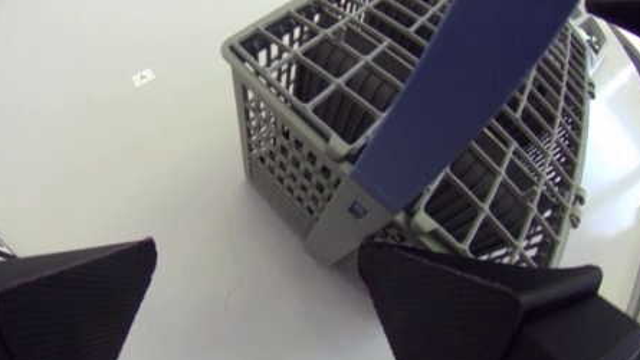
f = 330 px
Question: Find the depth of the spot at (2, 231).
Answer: 6.3 inches

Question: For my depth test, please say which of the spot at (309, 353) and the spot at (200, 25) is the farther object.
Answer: the spot at (200, 25)

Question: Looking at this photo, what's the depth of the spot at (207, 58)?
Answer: 9.9 inches

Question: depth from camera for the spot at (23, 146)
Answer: 7.5 inches

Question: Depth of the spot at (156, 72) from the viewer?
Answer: 9.4 inches

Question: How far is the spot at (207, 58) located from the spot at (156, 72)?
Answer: 1.8 inches

